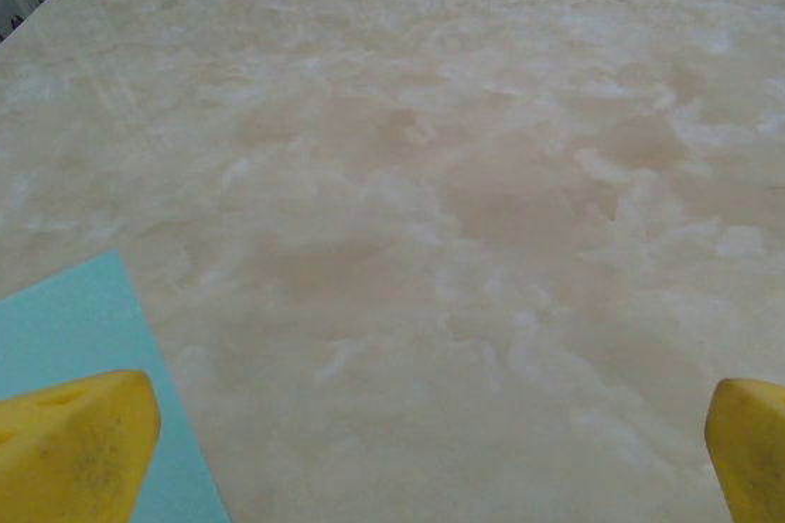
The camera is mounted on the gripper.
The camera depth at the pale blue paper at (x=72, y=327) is nineteen centimetres.
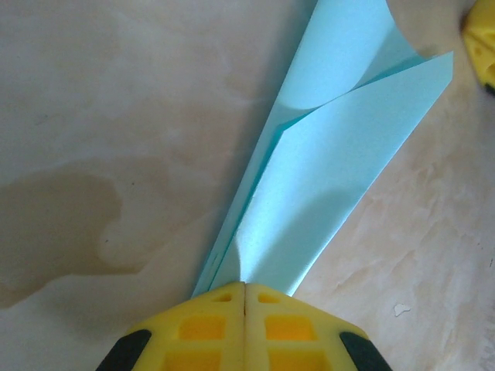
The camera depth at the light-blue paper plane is eleven centimetres.
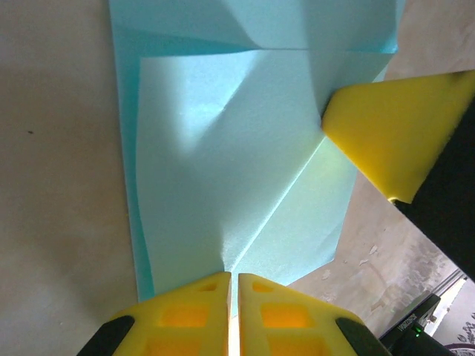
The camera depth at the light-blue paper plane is nine centimetres.
